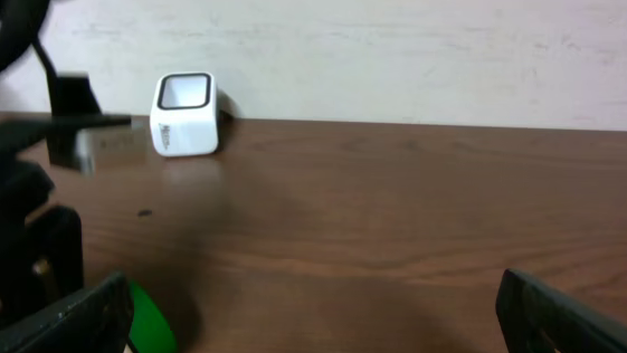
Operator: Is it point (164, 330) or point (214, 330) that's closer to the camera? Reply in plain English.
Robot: In the depth comparison of point (164, 330) and point (214, 330), the closer one is point (164, 330).
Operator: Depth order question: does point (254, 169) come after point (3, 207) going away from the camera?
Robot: Yes.
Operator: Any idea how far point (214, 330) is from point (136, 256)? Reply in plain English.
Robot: The distance separating point (214, 330) and point (136, 256) is roughly 12.1 cm.
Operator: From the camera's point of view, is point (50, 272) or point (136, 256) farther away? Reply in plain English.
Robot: Between point (136, 256) and point (50, 272), the greater distance from the camera belongs to point (136, 256).
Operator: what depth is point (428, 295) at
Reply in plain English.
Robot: In this image, the depth of point (428, 295) is roughly 30.1 cm.
